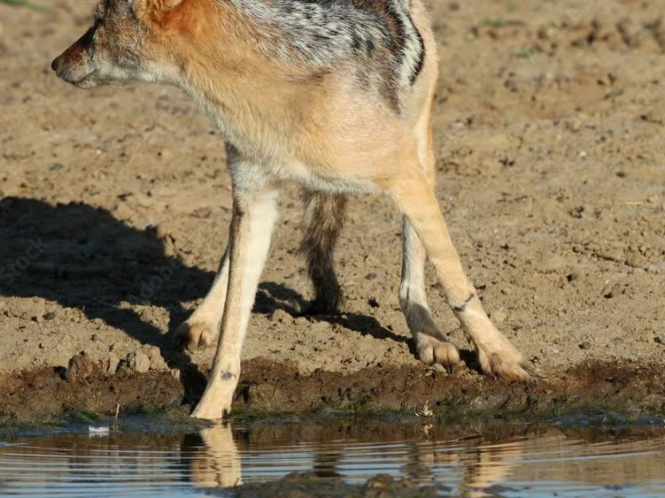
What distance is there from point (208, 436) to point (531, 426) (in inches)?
63.5

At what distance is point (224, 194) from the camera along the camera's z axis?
823 inches

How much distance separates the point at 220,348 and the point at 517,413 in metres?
1.56

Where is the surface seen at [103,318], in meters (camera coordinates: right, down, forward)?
(-1.34, 0.41, 16.47)

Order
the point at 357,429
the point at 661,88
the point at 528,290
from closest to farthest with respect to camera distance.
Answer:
the point at 357,429 → the point at 528,290 → the point at 661,88

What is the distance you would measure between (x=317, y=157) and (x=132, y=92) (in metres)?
12.3

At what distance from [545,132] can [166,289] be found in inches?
212

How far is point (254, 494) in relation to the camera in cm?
1145

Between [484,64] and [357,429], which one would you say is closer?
[357,429]

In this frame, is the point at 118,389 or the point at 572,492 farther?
the point at 118,389

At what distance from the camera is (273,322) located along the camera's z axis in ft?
53.4

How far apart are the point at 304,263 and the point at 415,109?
9.85ft

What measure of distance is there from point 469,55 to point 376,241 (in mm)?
7834

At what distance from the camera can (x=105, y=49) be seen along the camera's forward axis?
14.1m

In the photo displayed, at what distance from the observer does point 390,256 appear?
1829cm

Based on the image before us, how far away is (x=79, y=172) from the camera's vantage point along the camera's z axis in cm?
2189

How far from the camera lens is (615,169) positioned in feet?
67.6

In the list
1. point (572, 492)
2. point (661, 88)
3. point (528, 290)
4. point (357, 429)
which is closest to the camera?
point (572, 492)

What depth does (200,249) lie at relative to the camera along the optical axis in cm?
1909

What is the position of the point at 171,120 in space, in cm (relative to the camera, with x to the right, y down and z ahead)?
(-138, -110, 2405)

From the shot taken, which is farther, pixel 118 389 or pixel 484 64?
pixel 484 64

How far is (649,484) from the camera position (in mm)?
11787

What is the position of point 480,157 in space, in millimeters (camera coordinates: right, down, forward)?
(1130, -697, 21439)
